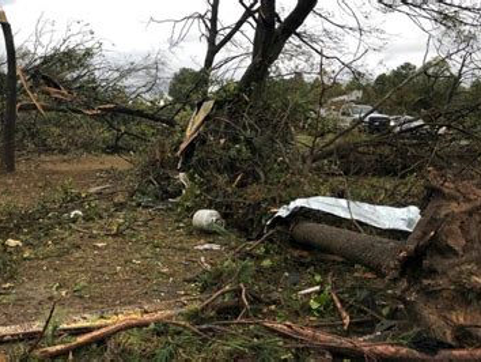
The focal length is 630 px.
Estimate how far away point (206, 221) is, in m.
5.996
